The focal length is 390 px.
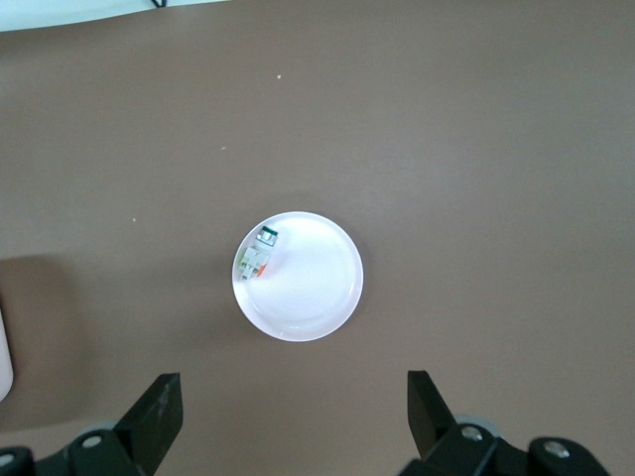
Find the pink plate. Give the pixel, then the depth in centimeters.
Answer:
(303,279), 55.6 centimeters

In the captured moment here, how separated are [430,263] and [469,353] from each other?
0.481 ft

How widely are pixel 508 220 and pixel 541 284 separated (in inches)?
4.13

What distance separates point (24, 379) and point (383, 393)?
539mm

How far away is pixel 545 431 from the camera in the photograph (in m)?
0.566

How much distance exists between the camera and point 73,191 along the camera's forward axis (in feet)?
1.826

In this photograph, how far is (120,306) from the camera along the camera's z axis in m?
0.565

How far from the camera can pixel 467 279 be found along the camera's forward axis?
0.554 meters

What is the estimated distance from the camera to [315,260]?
554mm

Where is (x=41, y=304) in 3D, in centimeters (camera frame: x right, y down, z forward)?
(-41.5, 9.7, 56.6)

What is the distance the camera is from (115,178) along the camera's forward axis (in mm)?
554

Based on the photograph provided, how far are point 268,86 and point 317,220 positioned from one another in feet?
0.666

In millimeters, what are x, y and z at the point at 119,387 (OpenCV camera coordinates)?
(-300, 222, 572)

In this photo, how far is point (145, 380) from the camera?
0.571 m

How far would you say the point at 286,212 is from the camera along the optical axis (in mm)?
554
